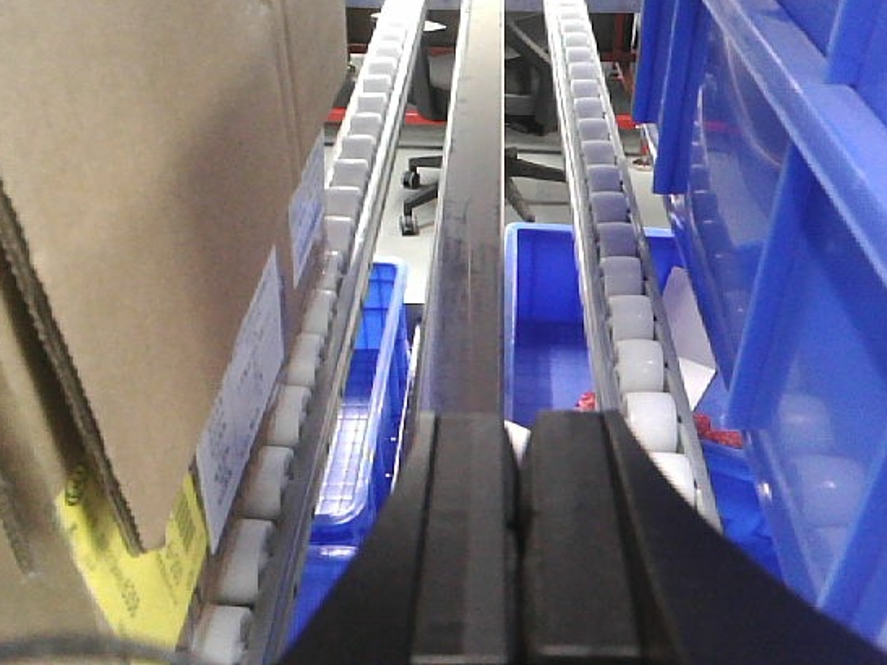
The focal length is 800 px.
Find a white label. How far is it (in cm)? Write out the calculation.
Location: (305, 226)
Edges: (298, 286), (312, 149)
Size in the image = sqrt((312 - 298)^2 + (286 - 149)^2) = 138 px
Physical size ≈ 7.2 cm
Distance = focal length * physical size / size in the image = 800 * 7.2 / 138 = 41.7 cm
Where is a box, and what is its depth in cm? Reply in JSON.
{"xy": [169, 52], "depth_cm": 20.5}
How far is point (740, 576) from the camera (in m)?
0.07
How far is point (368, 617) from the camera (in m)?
0.07
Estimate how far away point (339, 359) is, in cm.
43.6
